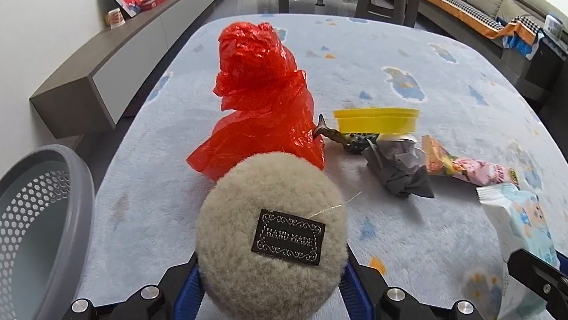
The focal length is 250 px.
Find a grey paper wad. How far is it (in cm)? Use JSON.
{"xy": [400, 169], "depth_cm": 17.9}
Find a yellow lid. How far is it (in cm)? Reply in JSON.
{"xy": [376, 120], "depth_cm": 18.6}
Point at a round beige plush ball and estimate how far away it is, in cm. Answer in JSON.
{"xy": [269, 234], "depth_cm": 8.6}
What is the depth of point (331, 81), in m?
0.289
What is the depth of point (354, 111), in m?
0.194
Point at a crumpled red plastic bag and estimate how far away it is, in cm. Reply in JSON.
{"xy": [261, 91], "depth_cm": 16.9}
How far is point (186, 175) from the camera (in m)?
0.207
